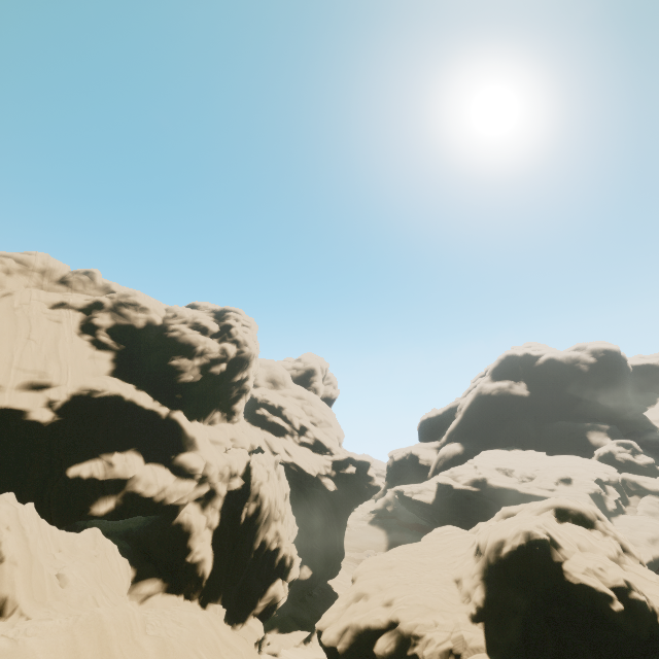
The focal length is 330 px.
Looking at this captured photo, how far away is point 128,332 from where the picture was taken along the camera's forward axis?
125 feet

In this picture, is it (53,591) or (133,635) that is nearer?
(133,635)

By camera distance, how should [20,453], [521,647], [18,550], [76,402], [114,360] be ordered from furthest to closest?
[114,360]
[76,402]
[20,453]
[521,647]
[18,550]

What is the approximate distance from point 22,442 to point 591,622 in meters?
38.7

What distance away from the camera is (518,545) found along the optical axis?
20219 mm

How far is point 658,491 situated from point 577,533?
158ft

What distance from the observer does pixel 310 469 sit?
52.1 metres

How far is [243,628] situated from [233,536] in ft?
24.9

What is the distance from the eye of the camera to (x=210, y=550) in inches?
1056

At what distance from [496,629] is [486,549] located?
446 centimetres

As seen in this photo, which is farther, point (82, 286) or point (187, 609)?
point (82, 286)

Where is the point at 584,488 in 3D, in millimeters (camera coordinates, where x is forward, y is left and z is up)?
(50906, -39373, -24578)

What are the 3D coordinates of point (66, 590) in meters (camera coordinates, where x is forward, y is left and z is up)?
(14.30, 11.42, -11.33)

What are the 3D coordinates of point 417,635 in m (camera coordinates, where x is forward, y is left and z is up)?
(20.59, -5.50, -19.15)

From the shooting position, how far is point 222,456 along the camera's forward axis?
32781 mm

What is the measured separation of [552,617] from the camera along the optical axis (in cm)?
1881

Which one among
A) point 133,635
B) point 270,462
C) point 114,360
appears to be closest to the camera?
point 133,635

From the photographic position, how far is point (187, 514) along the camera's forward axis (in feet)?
88.5

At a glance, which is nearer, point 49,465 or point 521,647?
point 521,647

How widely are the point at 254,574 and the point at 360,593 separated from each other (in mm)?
10911

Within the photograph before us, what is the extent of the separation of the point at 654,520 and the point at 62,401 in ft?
243

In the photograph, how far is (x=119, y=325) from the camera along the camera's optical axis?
37.6 metres

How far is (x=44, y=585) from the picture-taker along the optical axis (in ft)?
44.4
